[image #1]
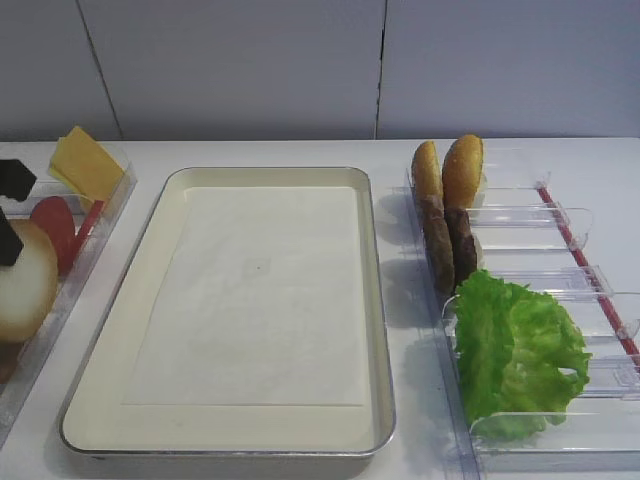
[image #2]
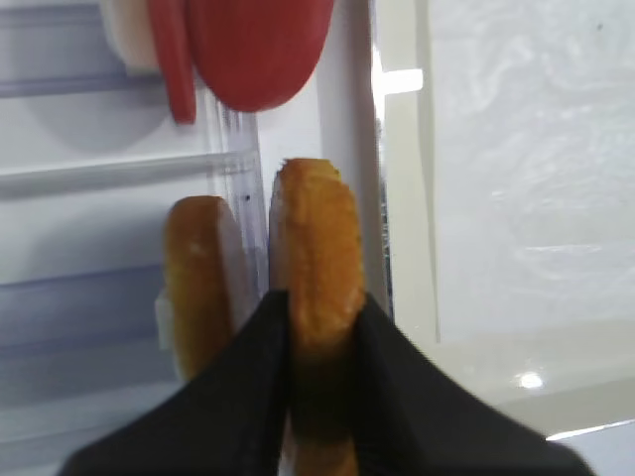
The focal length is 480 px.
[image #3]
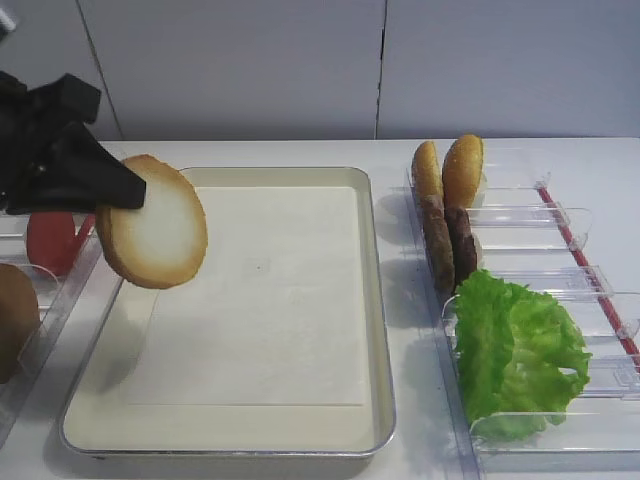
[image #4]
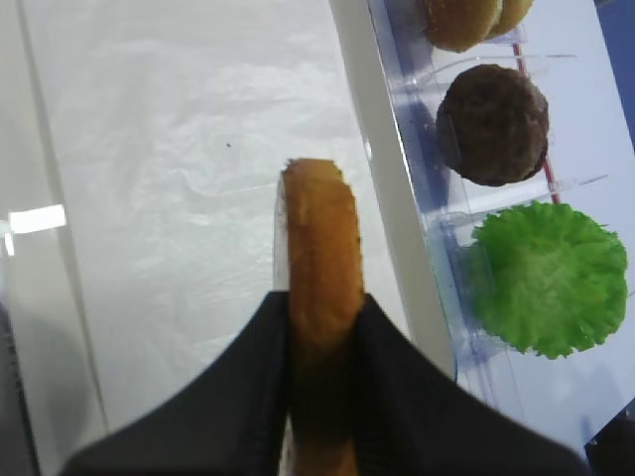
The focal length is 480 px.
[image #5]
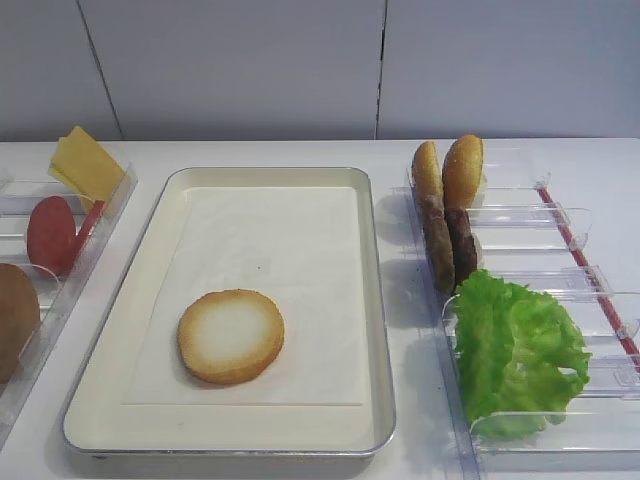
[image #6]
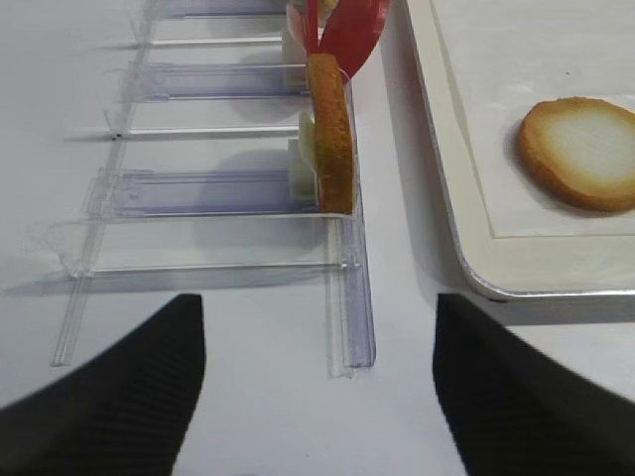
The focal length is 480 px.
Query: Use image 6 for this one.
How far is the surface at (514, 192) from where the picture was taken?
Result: 13.3 inches
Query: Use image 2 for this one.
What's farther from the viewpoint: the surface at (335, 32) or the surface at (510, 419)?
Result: the surface at (335, 32)
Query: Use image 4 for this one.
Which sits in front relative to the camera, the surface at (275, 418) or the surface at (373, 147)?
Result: the surface at (275, 418)
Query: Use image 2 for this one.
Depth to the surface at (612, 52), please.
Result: 10.1 inches
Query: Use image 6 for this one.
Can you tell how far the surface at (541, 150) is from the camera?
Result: 13.4 inches
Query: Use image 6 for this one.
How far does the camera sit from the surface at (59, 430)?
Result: 2.4 inches
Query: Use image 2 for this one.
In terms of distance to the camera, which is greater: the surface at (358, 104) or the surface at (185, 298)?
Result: the surface at (358, 104)
